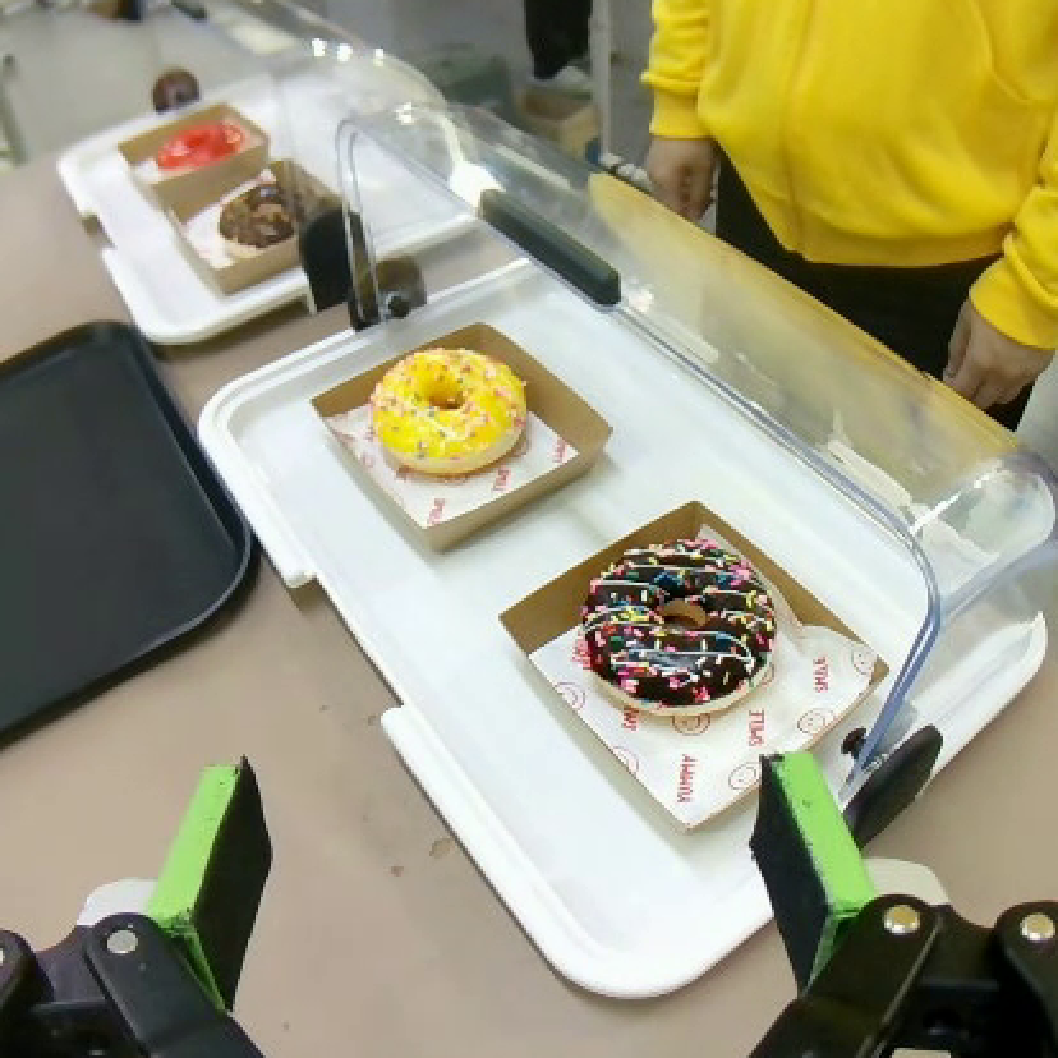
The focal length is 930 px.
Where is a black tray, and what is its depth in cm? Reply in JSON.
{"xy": [47, 530], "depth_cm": 55.6}
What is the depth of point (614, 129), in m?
2.466
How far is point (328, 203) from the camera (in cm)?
62.2
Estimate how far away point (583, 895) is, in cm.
37.8
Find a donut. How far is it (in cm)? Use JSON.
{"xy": [678, 622], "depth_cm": 45.2}
